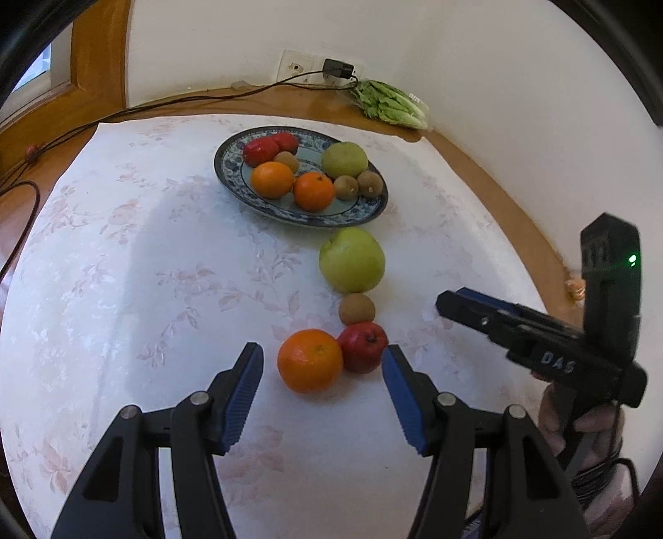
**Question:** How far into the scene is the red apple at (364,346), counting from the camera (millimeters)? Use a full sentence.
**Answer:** Looking through the camera, the red apple at (364,346) is about 139 mm away.

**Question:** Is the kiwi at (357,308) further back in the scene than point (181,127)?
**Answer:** no

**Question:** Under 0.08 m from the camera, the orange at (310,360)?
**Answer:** no

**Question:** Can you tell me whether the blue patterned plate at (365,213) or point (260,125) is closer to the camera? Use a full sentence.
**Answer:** Between the blue patterned plate at (365,213) and point (260,125), the lens is nearest to the blue patterned plate at (365,213).

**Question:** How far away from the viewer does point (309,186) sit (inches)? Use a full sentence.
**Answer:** Point (309,186) has a depth from the camera of 7.7 in.

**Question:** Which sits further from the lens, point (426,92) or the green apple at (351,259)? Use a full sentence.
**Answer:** Of the green apple at (351,259) and point (426,92), the more distant from the viewpoint is point (426,92).

